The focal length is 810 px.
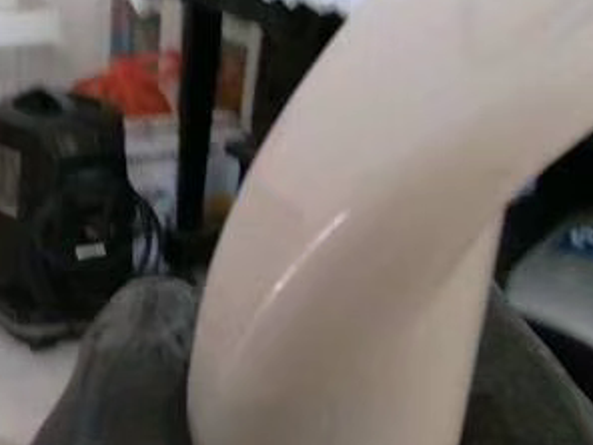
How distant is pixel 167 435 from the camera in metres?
0.06

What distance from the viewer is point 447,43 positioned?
0.08m

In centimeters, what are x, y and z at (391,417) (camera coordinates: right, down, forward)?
(0.7, 1.4, 5.9)

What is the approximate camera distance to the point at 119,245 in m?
1.32

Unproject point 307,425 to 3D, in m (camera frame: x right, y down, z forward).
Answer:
(0.001, 0.015, 0.058)

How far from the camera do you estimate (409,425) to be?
6.0cm

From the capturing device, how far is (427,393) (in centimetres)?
6.0

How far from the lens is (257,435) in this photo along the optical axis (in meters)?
0.06

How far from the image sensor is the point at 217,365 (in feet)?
0.20

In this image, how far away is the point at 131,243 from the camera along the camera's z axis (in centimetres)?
133.5

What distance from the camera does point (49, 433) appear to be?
0.217 feet

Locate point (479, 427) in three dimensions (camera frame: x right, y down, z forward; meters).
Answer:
(0.015, 0.017, 0.068)
